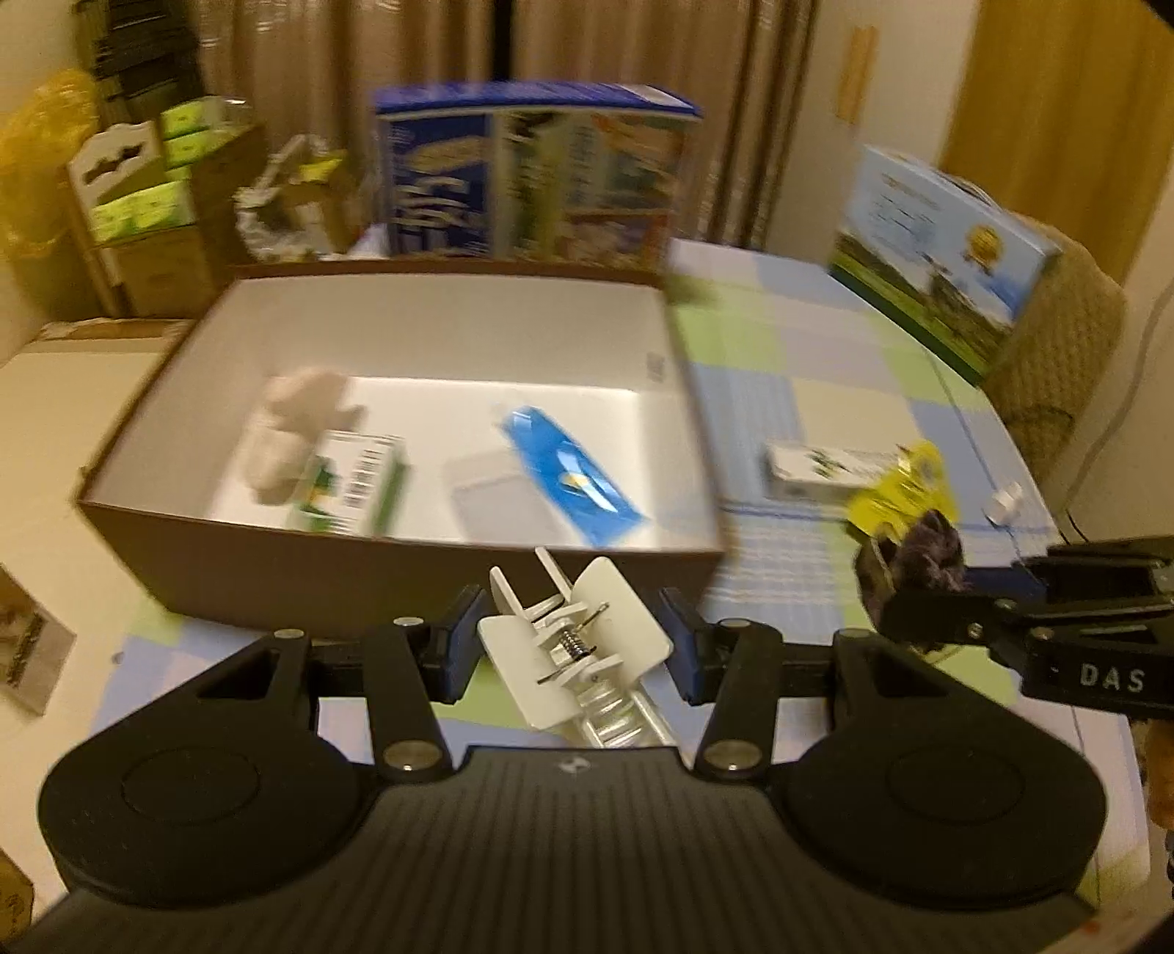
- how big is the blue pouch at (556, 461) lengthwise
A: 7 centimeters B: 12 centimeters C: 4 centimeters
- B
- What's the distance from my viewpoint to the blue pouch at (556, 461)?
A: 18 centimeters B: 39 centimeters
- B
- Determine whether the blue pouch at (556, 461) is narrower than 2 centimeters.
A: Yes B: No
- B
